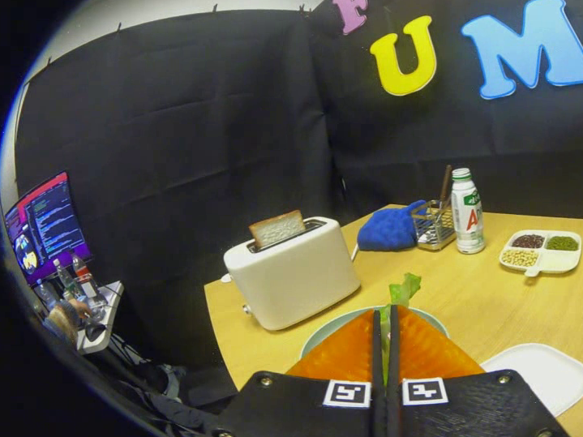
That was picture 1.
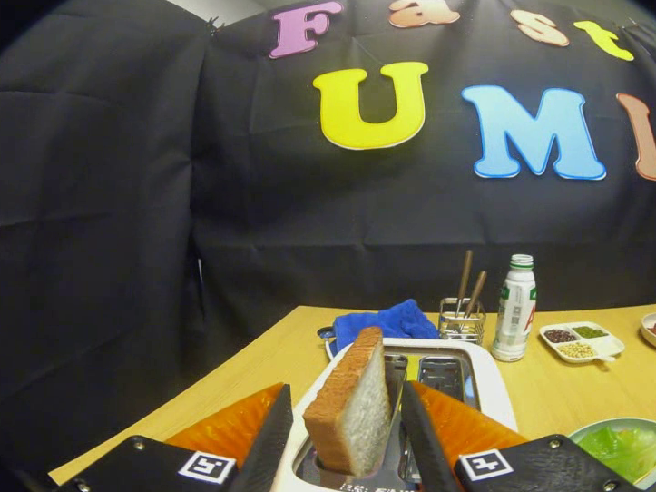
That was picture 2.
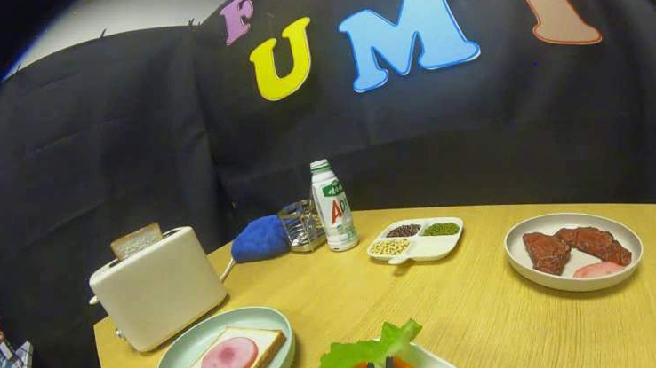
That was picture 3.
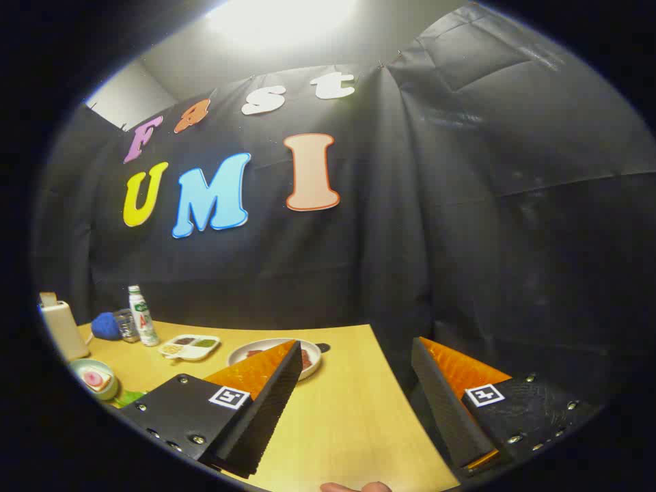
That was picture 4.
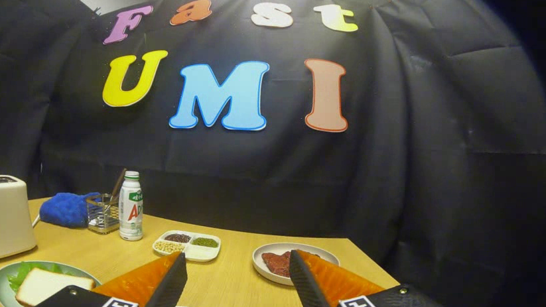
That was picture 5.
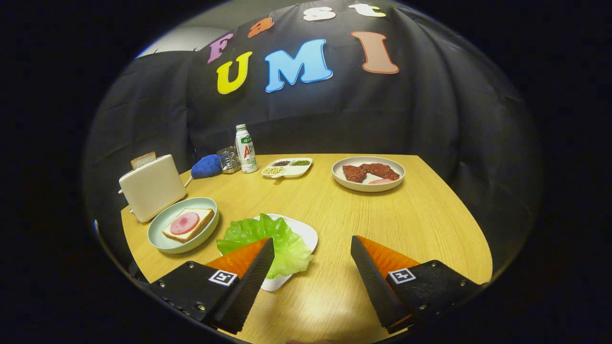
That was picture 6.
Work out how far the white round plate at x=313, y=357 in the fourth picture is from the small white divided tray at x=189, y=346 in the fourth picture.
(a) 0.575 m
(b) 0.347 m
b
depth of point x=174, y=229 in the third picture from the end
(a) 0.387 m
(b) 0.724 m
b
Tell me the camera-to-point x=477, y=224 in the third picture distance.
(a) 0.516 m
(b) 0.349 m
a
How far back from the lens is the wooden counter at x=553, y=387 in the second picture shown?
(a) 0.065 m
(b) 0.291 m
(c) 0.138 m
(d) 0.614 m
b
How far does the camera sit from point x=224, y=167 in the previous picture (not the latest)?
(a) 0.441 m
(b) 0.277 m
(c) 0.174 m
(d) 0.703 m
d
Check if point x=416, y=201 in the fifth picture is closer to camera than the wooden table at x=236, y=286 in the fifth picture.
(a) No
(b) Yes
a
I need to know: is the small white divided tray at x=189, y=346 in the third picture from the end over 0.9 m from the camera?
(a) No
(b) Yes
a
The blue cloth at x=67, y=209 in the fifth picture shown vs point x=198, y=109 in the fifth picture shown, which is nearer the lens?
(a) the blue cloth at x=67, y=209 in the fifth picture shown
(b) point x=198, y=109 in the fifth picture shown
a
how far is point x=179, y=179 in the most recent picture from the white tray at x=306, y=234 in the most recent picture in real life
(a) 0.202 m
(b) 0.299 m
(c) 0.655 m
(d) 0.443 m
d
